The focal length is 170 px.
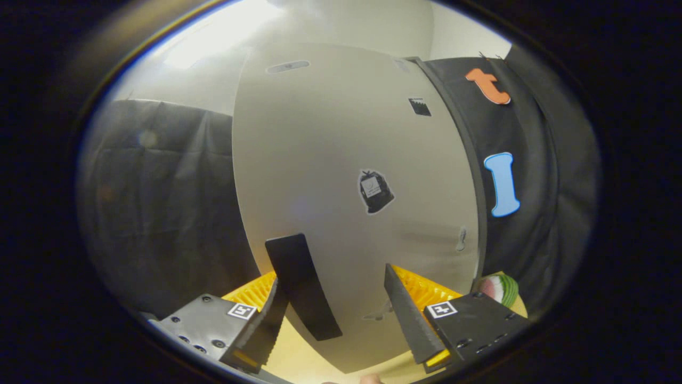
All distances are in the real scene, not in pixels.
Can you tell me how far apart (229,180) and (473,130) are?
1.163m

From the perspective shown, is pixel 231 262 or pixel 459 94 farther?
pixel 231 262

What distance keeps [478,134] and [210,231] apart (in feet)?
4.192

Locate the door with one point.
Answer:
(341, 176)

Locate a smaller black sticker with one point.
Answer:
(420, 107)

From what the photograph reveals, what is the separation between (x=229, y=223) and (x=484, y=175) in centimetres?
117.6

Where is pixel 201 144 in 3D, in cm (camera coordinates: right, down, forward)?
(-69.3, -29.8, 58.3)

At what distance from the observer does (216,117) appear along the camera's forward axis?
646 millimetres

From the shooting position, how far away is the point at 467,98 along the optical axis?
0.512 metres

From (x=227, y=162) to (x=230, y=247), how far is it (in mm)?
481

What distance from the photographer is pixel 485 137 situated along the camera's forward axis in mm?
517

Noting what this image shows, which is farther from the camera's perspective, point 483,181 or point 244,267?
point 244,267

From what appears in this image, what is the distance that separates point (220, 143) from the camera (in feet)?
2.247

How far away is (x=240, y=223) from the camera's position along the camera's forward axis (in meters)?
0.756

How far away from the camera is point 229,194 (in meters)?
0.725

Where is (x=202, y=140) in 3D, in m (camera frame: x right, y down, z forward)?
(-0.696, -0.329, 0.585)

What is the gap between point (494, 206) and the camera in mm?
549

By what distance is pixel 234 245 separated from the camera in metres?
0.702

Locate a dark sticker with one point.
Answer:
(375, 191)
